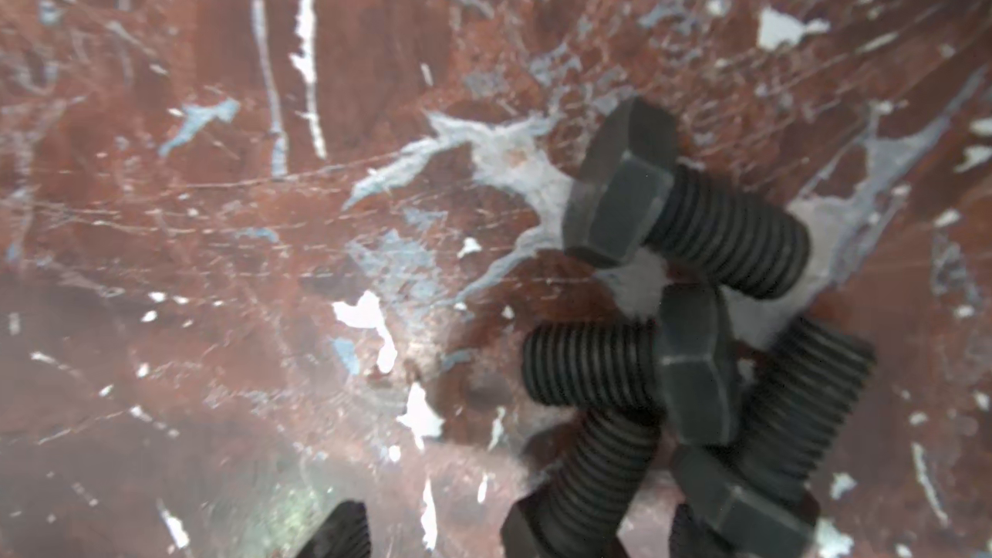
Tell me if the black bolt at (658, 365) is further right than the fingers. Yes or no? Yes.
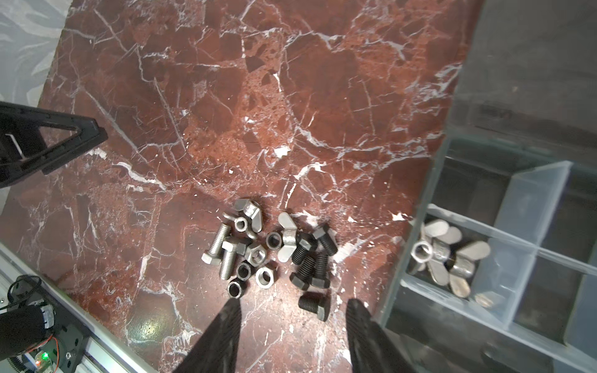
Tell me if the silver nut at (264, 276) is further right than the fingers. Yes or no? No.
